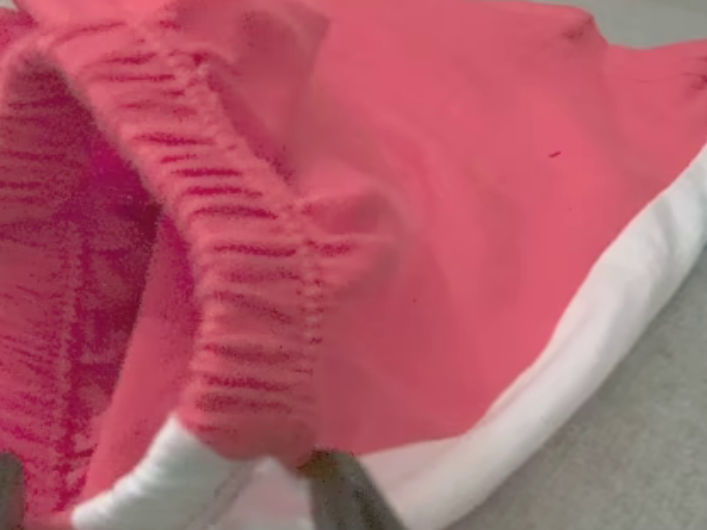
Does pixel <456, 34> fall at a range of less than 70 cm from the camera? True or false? True.
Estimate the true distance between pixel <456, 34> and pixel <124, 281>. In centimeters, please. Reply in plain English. The real-world distance between pixel <456, 34> and pixel <124, 281> is approximately 21.6 cm.
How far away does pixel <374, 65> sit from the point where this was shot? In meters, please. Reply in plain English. From the viewpoint of this photo, pixel <374, 65> is 0.286 m away.
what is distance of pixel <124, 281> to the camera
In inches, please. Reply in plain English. The distance from the camera to pixel <124, 281> is 5.0 in.
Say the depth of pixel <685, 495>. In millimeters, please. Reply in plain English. Pixel <685, 495> appears at a camera distance of 173 mm.
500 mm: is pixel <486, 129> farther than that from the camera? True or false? False.
